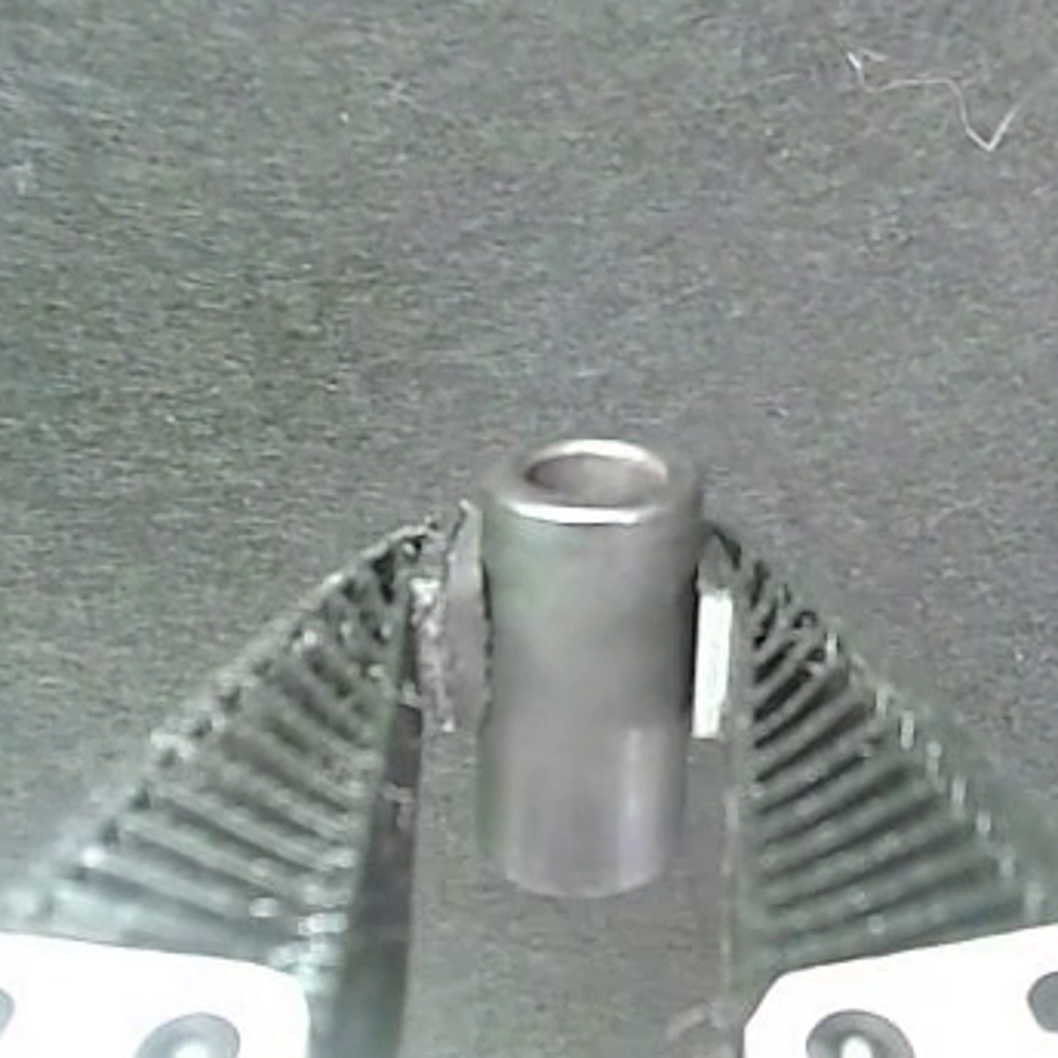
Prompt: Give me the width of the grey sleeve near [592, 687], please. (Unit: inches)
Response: 0.7 inches

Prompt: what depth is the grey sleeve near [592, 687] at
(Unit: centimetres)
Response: 12.3 centimetres

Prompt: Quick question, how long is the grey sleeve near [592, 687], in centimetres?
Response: 4.2 centimetres

